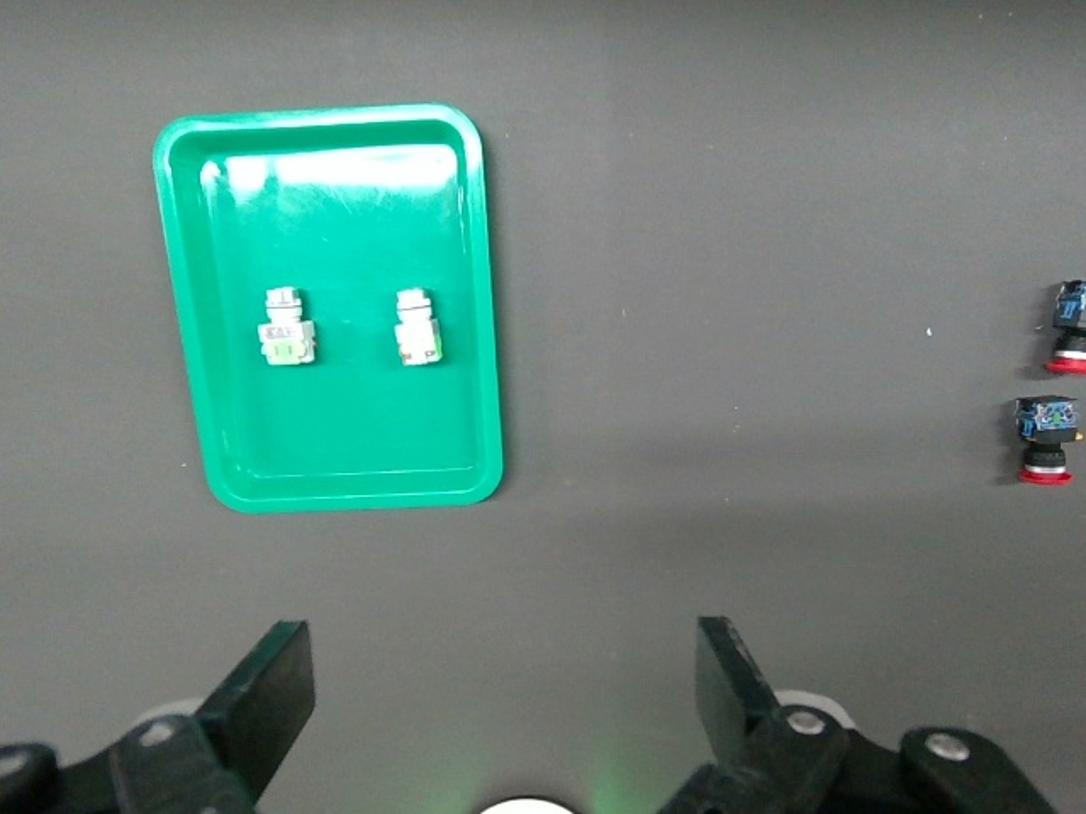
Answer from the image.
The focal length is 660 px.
### What does the green tray measure across? Roughly is fine. Tell me briefly.
About 0.26 m.

### Find the distance between the green tray and the camera. Roughly is fine. Answer in a sentence.
It's 0.55 m away.

